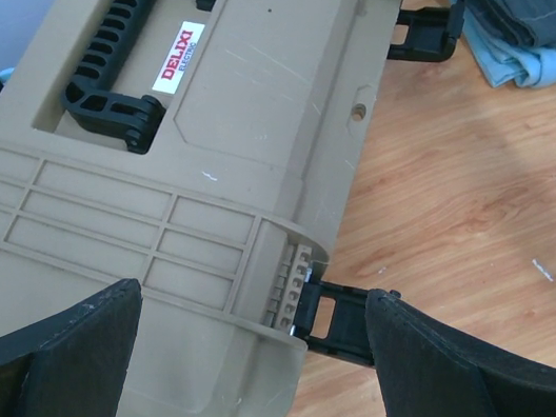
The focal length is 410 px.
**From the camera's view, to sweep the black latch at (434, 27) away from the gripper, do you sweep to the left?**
no

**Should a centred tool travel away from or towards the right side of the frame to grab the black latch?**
towards

